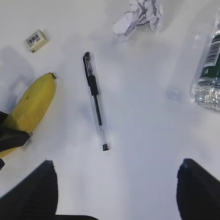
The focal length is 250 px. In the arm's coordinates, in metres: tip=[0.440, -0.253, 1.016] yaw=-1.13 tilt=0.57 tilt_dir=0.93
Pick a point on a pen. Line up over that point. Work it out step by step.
Pen: pixel (95, 100)
Where the gripper would land: (162, 143)
Gap right in the picture ~ -0.096 m
Gap up in the picture ~ 0.062 m
Picture right, in the arm's axes = (cos(yaw), sin(yaw)) = (cos(-1.13), sin(-1.13)) = (0.427, -0.904)
Picture up, in the arm's axes = (-sin(yaw), cos(yaw)) = (0.904, 0.427)
Move = gap right * picture right + gap up * picture up = -0.096 * (0.427, -0.904) + 0.062 * (0.904, 0.427) = (0.015, 0.113) m
New position = tip + move = (0.440, -0.253) + (0.015, 0.113) = (0.455, -0.140) m
Length of the move = sqrt(0.015**2 + 0.113**2) = 0.114 m
Lined up before moving (within 0.02 m)? 0.114 >= 0.02, so no
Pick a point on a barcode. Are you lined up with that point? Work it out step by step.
Barcode: pixel (35, 39)
Where the gripper would land: (162, 143)
Gap right in the picture ~ -0.198 m
Gap up in the picture ~ 0.164 m
Picture right, in the arm's axes = (cos(yaw), sin(yaw)) = (cos(-1.13), sin(-1.13)) = (0.427, -0.904)
Picture up, in the arm's axes = (-sin(yaw), cos(yaw)) = (0.904, 0.427)
Move = gap right * picture right + gap up * picture up = -0.198 * (0.427, -0.904) + 0.164 * (0.904, 0.427) = (0.064, 0.249) m
New position = tip + move = (0.440, -0.253) + (0.064, 0.249) = (0.504, -0.004) m
Length of the move = sqrt(0.064**2 + 0.249**2) = 0.257 m
Lined up (within 0.02 m)? 0.257 >= 0.02, so no
